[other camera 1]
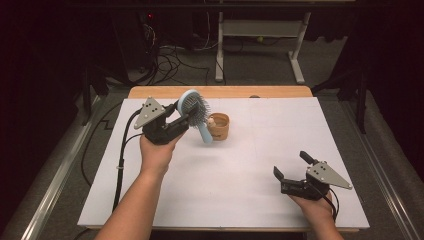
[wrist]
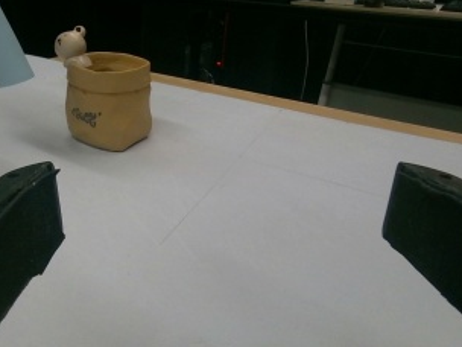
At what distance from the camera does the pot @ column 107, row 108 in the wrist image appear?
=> About 29.5 cm
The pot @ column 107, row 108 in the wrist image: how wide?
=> About 7.9 cm
